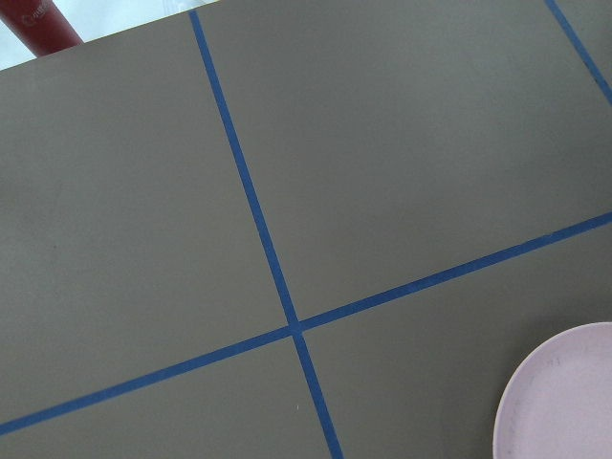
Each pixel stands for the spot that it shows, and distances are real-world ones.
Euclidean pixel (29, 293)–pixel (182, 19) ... 35 cm
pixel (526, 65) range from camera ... 49 cm
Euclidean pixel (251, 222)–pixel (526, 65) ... 35 cm
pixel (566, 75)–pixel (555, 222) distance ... 17 cm
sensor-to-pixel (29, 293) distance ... 44 cm
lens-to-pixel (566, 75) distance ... 48 cm
